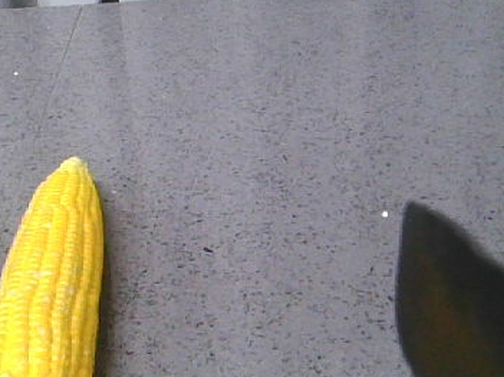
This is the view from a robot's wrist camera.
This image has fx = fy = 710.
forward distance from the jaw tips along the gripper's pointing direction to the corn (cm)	14.8
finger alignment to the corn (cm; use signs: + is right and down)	[-6.2, 12.5]
